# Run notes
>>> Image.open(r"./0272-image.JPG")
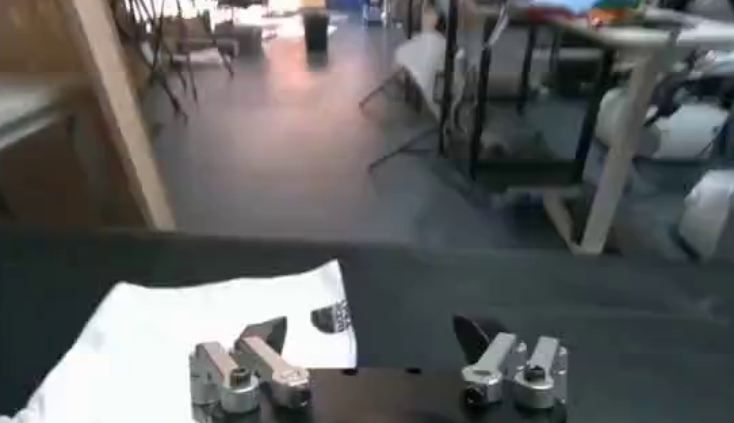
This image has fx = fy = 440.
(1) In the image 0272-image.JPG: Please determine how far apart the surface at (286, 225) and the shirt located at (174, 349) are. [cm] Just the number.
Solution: 165.6
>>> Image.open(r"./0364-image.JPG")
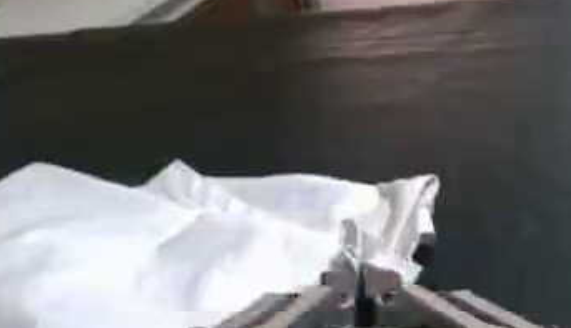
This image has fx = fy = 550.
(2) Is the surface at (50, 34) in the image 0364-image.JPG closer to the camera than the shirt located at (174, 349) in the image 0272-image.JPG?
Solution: Nope
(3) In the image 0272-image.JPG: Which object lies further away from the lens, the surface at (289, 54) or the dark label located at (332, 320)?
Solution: surface at (289, 54)
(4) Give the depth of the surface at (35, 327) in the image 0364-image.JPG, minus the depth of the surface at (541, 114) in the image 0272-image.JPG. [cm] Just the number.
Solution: -286.8
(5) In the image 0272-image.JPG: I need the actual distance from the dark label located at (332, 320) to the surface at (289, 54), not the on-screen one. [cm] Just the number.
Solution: 495.5
